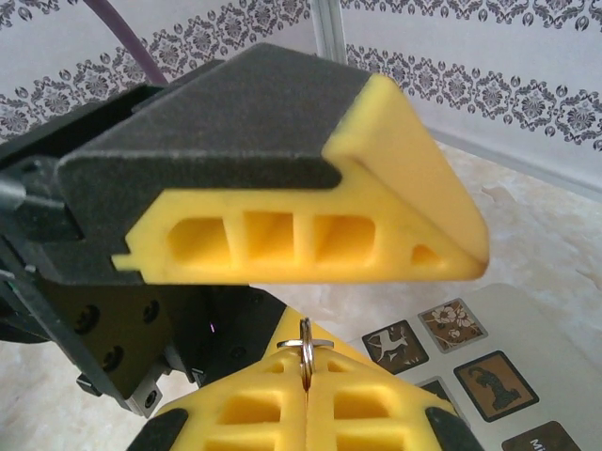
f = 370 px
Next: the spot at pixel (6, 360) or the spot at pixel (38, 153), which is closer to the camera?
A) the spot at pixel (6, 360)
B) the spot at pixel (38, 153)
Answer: B
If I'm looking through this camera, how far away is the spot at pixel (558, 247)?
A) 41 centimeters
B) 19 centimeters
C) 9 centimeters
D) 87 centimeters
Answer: A
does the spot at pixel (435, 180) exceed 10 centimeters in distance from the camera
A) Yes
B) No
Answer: B
